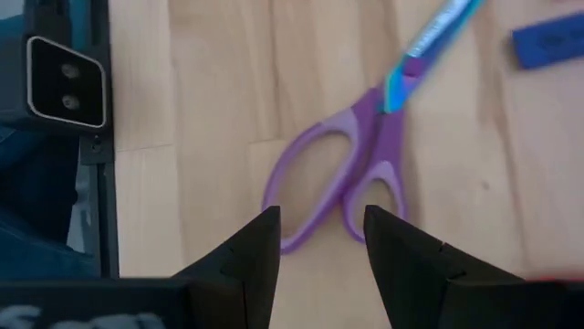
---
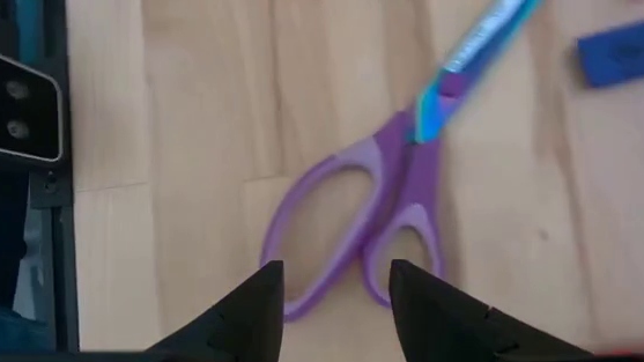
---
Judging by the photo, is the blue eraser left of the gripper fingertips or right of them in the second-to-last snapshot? right
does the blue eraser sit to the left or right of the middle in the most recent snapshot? right
